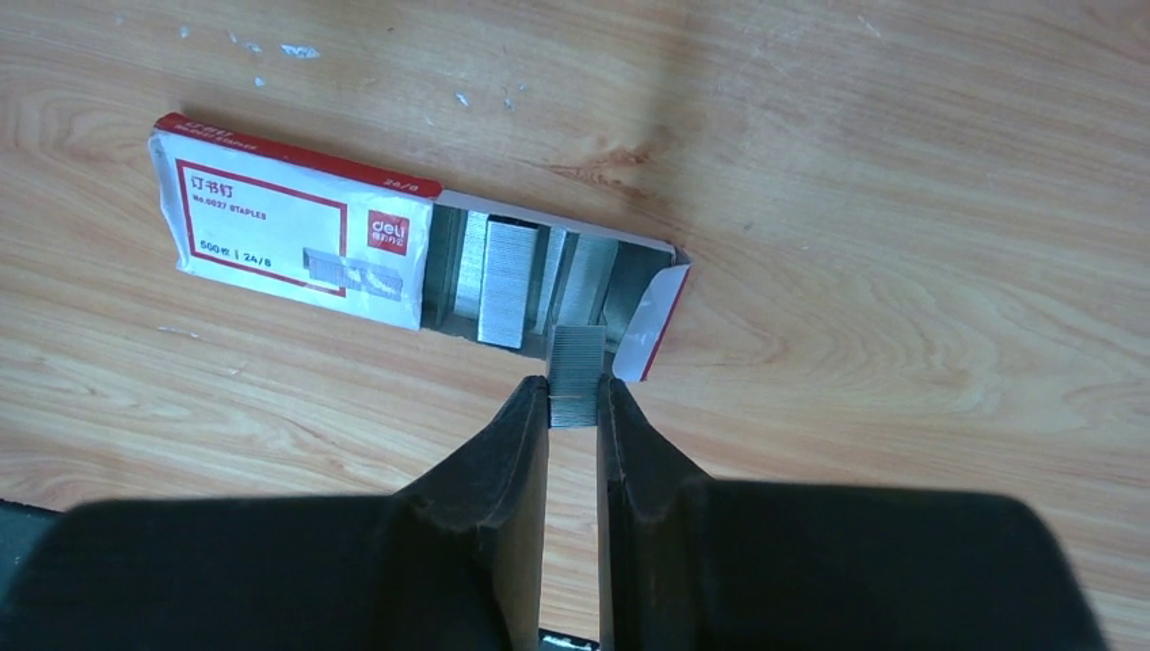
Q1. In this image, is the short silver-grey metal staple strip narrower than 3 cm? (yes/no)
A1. Yes

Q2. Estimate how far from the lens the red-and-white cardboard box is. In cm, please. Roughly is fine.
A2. 14

